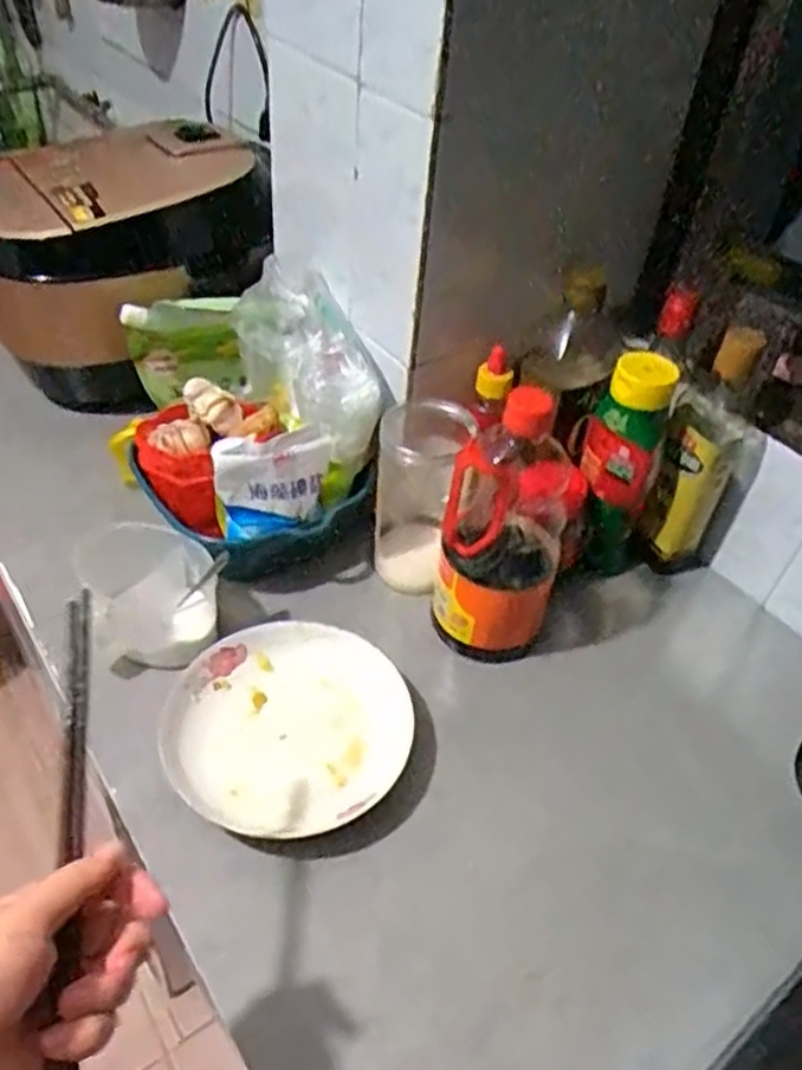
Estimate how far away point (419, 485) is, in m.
0.71
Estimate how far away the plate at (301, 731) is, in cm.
64.0
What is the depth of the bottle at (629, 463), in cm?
75.8
